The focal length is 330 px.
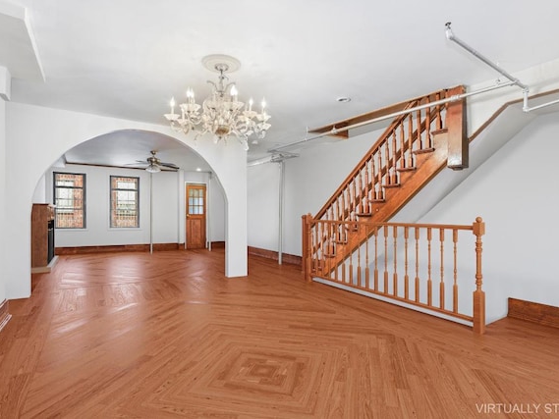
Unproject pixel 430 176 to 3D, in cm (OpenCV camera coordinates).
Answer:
(181, -40, 389)

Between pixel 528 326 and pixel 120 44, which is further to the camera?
pixel 528 326

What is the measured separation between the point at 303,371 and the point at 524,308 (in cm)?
310

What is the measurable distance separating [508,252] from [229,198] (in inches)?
169

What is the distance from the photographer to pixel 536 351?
8.87 ft

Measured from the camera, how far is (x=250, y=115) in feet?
10.2

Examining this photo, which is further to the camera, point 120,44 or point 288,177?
point 288,177

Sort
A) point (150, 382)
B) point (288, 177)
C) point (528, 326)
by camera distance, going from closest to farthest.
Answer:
point (150, 382), point (528, 326), point (288, 177)

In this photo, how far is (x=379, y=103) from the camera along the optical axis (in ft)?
14.1

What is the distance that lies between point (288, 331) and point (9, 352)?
7.67ft

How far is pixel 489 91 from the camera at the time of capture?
3.47 meters

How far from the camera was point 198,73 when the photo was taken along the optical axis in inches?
132

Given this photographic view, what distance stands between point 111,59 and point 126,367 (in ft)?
8.80

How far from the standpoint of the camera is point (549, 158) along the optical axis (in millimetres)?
3748

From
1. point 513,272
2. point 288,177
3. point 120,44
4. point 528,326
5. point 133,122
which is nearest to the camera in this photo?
point 120,44

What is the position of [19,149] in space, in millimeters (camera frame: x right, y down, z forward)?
(-3450, -796, 4445)

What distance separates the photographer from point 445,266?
4826 millimetres

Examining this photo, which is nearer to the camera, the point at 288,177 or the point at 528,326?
the point at 528,326

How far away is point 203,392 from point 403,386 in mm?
1303

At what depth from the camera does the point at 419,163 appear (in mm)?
3988

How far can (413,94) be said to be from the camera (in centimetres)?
397

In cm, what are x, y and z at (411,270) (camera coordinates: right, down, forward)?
(214, 99, 528)

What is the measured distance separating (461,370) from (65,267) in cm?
754
